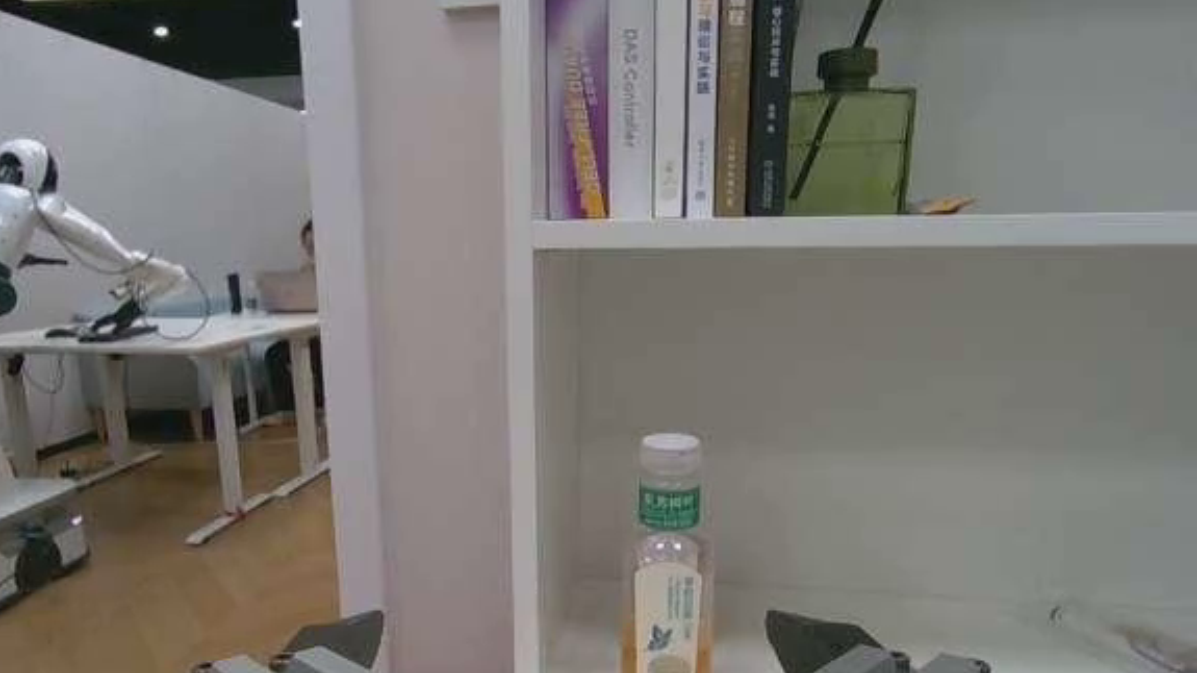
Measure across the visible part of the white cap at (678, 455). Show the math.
Actual size: about 3.9 cm
Opposite edges: (640, 455), (700, 455)
Size in pixels = 700 - 640 = 60 px
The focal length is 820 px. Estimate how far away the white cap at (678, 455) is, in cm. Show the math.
Distance from the camera = focal length * actual size / size in pixels = 820 * 3.9 / 60 = 53.3 cm
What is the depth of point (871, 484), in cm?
76.4
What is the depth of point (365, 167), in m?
0.78
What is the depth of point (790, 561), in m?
0.79
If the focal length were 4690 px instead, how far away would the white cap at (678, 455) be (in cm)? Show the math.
Distance from the camera = focal length * actual size / size in pixels = 4690 * 3.9 / 60 = 304.9 cm
